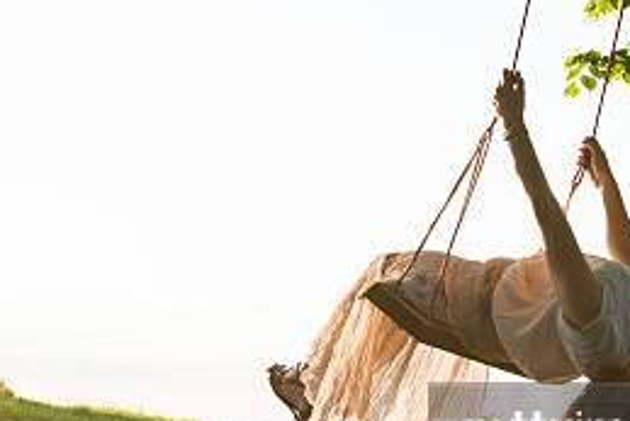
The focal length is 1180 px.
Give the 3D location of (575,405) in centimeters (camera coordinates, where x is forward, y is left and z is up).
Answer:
(604, -134, -100)

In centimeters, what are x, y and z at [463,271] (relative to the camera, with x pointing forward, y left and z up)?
(674, -84, -35)

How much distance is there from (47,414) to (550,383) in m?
14.4

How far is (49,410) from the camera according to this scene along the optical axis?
20.6 meters

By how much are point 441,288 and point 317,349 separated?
48.4 inches

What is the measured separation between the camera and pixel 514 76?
5702mm

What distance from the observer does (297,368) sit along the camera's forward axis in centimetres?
749

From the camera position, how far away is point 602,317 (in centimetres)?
568

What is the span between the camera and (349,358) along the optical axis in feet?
24.2

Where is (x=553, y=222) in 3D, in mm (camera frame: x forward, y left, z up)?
(5458, -1094, -59)

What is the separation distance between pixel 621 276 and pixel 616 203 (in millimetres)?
1267

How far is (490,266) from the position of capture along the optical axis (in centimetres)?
674

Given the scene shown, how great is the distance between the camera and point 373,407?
7.32 m

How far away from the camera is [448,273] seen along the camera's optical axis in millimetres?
6724

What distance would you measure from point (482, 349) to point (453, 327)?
0.21 m

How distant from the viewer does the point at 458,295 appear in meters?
6.61
